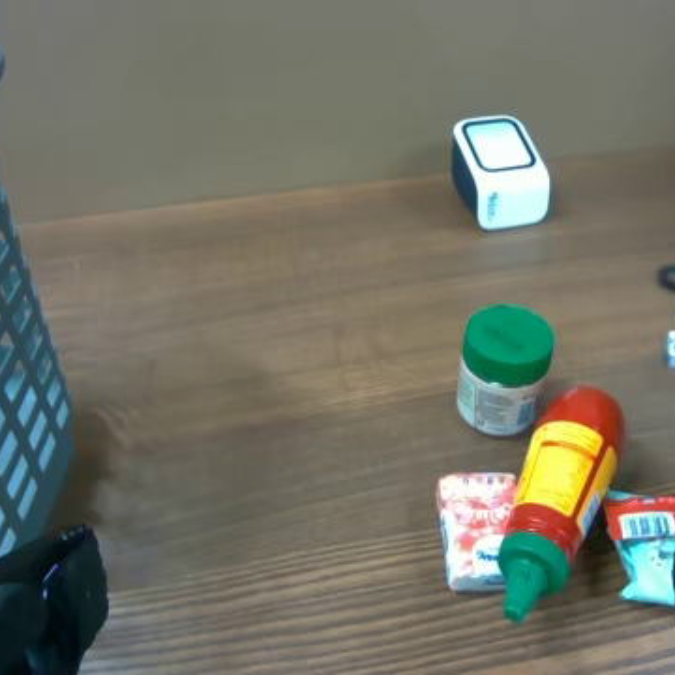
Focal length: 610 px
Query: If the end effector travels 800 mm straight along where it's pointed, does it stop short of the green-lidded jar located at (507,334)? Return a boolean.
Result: False
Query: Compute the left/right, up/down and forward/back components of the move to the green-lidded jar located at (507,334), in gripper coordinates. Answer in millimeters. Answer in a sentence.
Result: Shift 78 mm to the right, 122 mm down and 334 mm forward.
